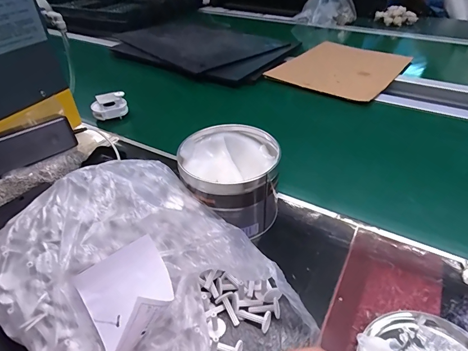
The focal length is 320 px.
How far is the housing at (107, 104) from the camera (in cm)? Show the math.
Edge pixels: (90, 107), (128, 107)
Physical size ~ 8.0 cm
Size in the image = 128 - 90 = 38 px
Depth = focal length * physical size / size in the image = 320 * 8.0 / 38 = 67.4 cm
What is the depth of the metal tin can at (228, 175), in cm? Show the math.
Edge pixels: (249, 125), (249, 239)
Physical size ~ 15.1 cm
Size in the image = 239 - 125 = 114 px
Depth = focal length * physical size / size in the image = 320 * 15.1 / 114 = 42.4 cm
